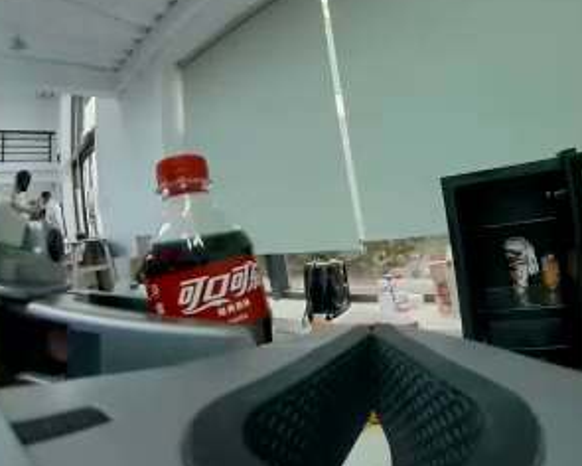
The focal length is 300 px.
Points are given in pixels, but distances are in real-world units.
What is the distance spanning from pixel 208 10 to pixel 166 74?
0.861 m

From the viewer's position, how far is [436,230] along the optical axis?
131.6 centimetres

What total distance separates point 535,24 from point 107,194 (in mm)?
4543

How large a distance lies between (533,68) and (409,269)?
130.9 cm

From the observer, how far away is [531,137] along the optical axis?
36.68 inches

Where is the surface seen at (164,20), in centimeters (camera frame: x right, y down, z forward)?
(-123.9, -179.8, 230.1)

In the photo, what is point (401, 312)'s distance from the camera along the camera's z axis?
1.419m

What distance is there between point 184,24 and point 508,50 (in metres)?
2.424

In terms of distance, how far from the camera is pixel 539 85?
2.809 feet

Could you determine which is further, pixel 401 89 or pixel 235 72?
pixel 235 72

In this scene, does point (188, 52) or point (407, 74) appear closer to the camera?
point (407, 74)

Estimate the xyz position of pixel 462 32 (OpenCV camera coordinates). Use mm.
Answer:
(748, -931, 1022)

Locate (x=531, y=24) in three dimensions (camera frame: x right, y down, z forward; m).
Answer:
(0.991, -0.901, 0.805)

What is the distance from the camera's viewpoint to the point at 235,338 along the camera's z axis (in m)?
0.120

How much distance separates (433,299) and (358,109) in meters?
1.103

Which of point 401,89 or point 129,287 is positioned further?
point 129,287

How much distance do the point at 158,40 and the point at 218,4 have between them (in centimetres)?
77.5

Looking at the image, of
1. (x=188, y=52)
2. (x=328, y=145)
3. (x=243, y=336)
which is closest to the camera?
(x=243, y=336)

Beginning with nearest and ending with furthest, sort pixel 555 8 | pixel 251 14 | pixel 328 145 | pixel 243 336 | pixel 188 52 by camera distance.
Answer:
pixel 243 336 < pixel 555 8 < pixel 328 145 < pixel 251 14 < pixel 188 52

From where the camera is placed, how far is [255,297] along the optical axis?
0.156m

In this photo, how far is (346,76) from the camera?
4.873 ft

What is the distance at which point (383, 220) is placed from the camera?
4.922ft

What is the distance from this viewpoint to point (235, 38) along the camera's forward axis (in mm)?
2070
